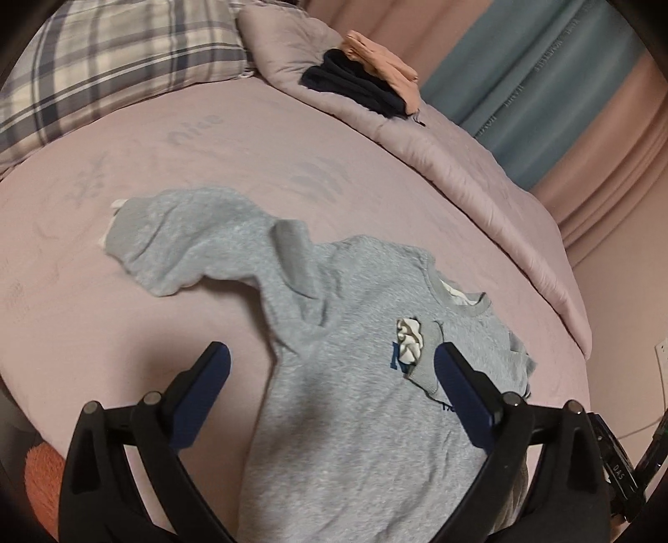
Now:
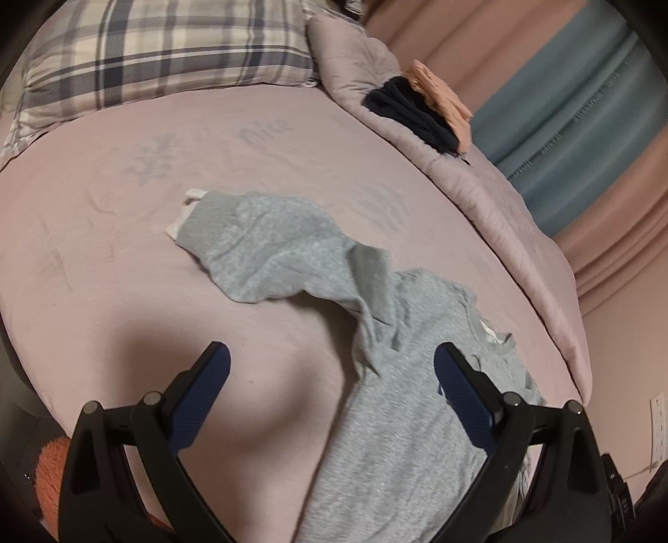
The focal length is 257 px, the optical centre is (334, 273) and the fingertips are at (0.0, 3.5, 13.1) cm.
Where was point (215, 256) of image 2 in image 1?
[132, 257]
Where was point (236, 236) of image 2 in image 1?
[148, 235]
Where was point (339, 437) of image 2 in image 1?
[262, 423]
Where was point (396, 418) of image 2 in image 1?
[334, 400]
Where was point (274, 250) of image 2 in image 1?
[189, 242]
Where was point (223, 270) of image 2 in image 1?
[141, 269]
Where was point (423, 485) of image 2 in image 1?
[380, 472]
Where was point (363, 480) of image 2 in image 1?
[297, 468]
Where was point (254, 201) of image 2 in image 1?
[163, 198]
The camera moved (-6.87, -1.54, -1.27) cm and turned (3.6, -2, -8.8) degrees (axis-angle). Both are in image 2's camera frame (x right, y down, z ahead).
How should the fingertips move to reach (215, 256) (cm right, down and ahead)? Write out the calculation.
Match in image 1: (132, 257)
Lens distortion: too large to triangulate
Depth by eye ~ 19.0 cm
Right of the camera ~ -9.6 cm
Down from the camera ~ -1.4 cm
Offset = (right, down, depth) - fingertips = (-9.6, -1.4, 19.0) - (0.0, 3.5, 13.1) = (-9.6, -4.9, 5.9) cm
Would the fingertips close on that exact spot? no
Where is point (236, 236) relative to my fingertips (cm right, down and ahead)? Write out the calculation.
Match in image 1: (148, 235)
Lens distortion: too large to triangulate
Depth by eye ~ 19.9 cm
Right of the camera ~ -8.1 cm
Down from the camera ~ -3.1 cm
Offset = (right, down, depth) - fingertips = (-8.1, -3.1, 19.9) - (0.0, 3.5, 13.1) = (-8.1, -6.6, 6.8) cm
Would the fingertips close on that exact spot? no
